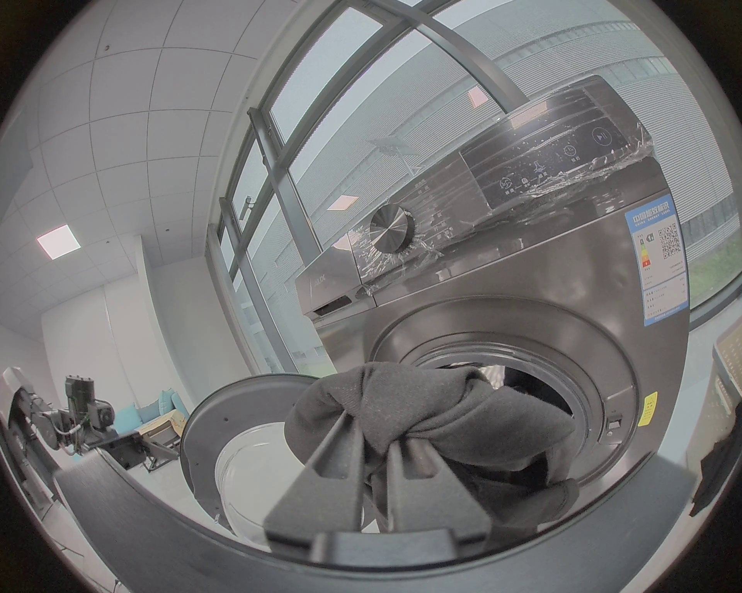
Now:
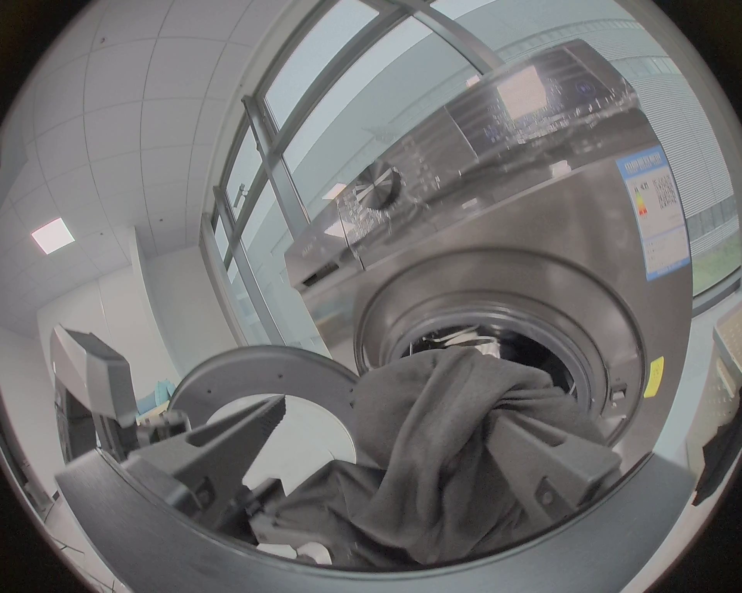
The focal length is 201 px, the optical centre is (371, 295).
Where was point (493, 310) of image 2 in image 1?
[499, 351]
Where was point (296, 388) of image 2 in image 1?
hidden
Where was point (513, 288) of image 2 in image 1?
[518, 331]
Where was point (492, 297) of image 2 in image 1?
[498, 339]
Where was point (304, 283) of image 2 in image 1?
[316, 311]
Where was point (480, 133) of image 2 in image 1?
[495, 185]
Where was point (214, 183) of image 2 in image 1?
[220, 195]
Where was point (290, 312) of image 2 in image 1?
[296, 324]
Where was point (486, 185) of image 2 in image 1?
[499, 237]
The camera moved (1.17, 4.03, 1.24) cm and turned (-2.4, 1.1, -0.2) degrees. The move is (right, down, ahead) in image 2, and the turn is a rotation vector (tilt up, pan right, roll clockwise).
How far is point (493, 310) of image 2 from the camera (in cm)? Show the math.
Same point in image 1: (499, 351)
Lens distortion: too large to triangulate
Estimated depth ≈ 20.2 cm
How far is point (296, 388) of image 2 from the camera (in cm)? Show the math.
Same point in image 1: hidden, so can't triangulate
Estimated depth ≈ 31.2 cm
